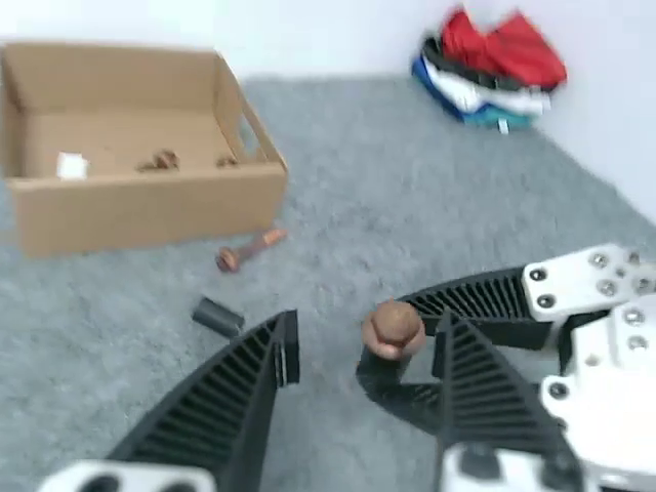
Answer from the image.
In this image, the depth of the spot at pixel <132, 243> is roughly 11.8in.
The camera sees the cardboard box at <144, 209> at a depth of 12.0in.
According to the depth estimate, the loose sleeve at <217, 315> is 11.3in from the camera.
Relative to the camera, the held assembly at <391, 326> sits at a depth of 5.5in.
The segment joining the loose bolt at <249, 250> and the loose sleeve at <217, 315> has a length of 2.5in.
